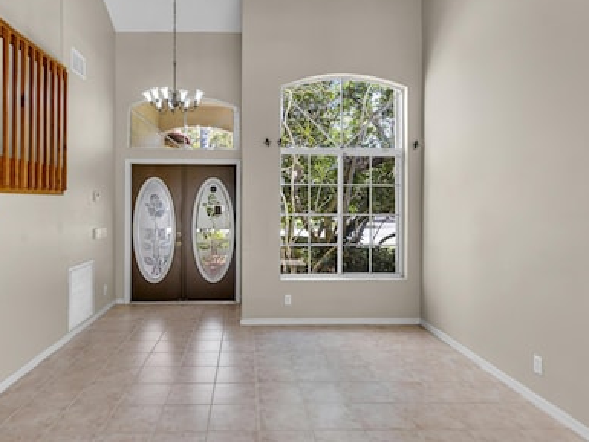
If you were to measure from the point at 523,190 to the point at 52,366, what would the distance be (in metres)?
4.06

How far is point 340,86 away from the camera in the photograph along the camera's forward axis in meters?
5.27

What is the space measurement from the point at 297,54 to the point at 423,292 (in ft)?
10.3

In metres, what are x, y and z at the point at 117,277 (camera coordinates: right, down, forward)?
(-2.53, 0.79, 5.94)

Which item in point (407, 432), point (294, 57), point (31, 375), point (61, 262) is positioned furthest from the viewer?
point (294, 57)

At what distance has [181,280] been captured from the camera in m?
6.17

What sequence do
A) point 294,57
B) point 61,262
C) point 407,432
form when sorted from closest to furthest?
point 407,432
point 61,262
point 294,57

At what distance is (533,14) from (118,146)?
4.97 meters

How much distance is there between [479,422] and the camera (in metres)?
2.99

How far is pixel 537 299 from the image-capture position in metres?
3.25

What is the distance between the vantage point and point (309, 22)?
4976 mm

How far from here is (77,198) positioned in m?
4.49

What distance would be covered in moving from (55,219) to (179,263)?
241cm

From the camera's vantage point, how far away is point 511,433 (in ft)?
9.40

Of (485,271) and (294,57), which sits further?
(294,57)

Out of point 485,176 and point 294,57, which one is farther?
point 294,57

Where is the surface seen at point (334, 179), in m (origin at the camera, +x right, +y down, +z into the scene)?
(0.46, -0.51, 5.31)

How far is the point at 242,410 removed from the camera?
9.76 feet

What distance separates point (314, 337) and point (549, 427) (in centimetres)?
221

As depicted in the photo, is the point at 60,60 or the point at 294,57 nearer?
the point at 60,60

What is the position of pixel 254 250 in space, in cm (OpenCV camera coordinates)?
(-48, 33, 497)

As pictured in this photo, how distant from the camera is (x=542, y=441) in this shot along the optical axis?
9.17 ft

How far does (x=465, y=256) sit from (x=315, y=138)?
2.18 m
